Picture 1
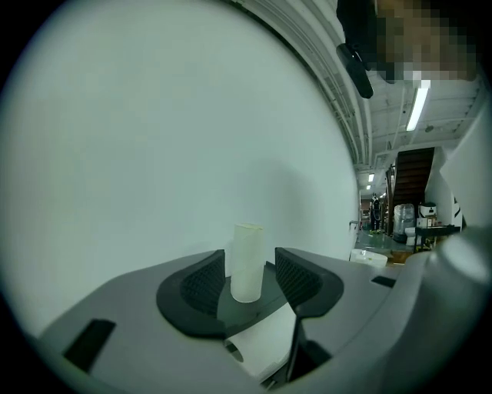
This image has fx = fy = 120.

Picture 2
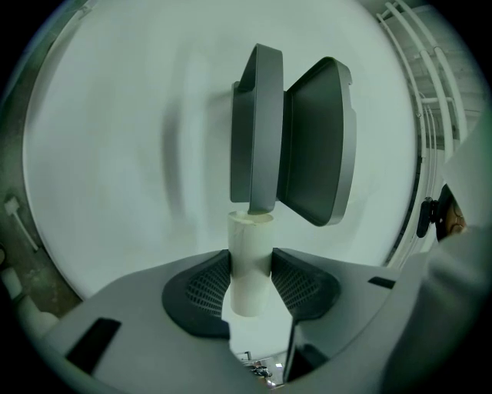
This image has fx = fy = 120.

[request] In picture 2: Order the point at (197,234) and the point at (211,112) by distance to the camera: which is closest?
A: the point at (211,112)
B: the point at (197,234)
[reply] A
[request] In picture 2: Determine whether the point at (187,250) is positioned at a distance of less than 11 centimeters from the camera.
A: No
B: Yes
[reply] A
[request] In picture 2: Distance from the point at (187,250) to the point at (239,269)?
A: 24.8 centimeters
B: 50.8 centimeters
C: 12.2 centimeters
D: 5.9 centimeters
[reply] C
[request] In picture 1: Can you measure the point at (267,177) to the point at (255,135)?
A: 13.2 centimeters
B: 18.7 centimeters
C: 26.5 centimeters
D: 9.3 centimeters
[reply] D
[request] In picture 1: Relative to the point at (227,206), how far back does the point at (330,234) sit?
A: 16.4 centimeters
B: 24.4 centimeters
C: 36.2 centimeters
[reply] C
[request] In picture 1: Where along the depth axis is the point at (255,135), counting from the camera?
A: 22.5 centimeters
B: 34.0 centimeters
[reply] A
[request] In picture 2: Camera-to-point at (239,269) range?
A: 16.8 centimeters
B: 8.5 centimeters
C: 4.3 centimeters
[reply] B
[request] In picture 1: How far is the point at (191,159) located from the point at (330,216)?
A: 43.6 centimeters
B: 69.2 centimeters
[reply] B
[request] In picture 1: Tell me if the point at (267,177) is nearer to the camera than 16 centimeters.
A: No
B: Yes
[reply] A
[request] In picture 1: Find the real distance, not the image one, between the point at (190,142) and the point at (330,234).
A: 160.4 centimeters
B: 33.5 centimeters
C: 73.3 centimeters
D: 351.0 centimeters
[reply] C
